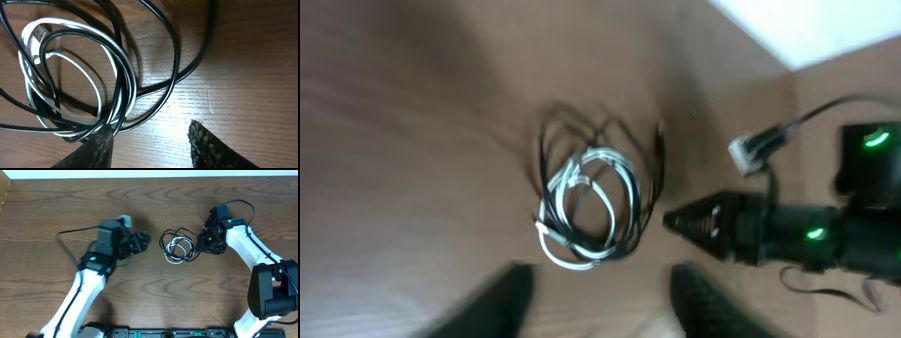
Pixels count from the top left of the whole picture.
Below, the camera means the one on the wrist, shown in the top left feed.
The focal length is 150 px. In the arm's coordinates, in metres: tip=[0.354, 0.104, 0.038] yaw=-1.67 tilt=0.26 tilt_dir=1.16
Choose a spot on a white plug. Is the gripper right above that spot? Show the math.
White plug: at (39, 31)
Spot straight below the gripper: (160, 105)
Error right in the picture ≈ -0.115 m
Error up in the picture ≈ 0.062 m
Picture right, in the arm's axes = (cos(yaw), sin(yaw)) = (cos(-1.67), sin(-1.67)) = (-0.099, -0.995)
Picture up, in the arm's axes = (-sin(yaw), cos(yaw)) = (0.995, -0.099)
Move = error right * picture right + error up * picture up = -0.115 * (-0.099, -0.995) + 0.062 * (0.995, -0.099) = (0.073, 0.108) m
New position = tip + move = (0.354, 0.104) + (0.073, 0.108) = (0.427, 0.212) m
Length of the move = sqrt(0.073^2 + 0.108^2) = 0.130 m
Lined up (within 0.02 m)? 0.130 >= 0.02, so no
